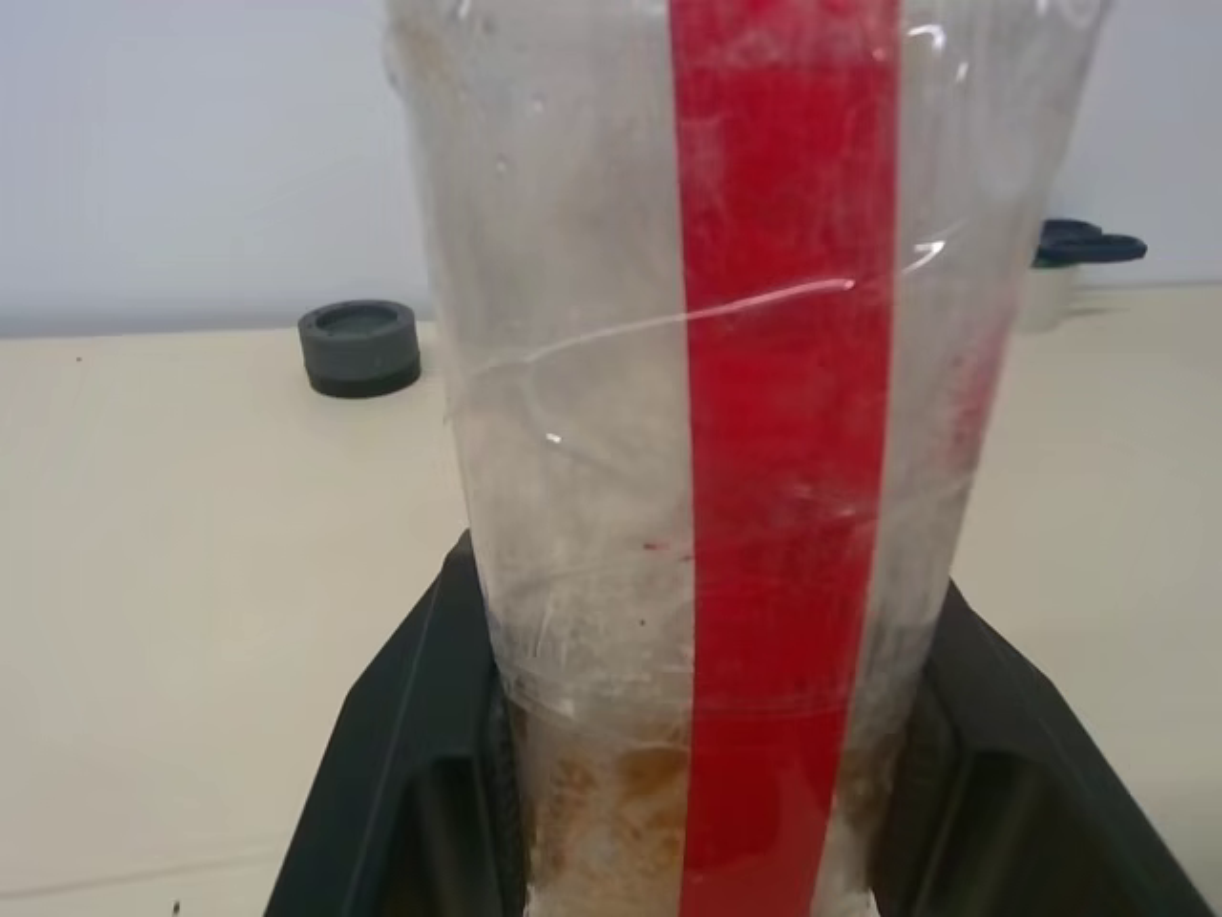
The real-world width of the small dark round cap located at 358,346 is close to 66 mm.
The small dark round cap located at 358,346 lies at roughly 426 mm from the camera.
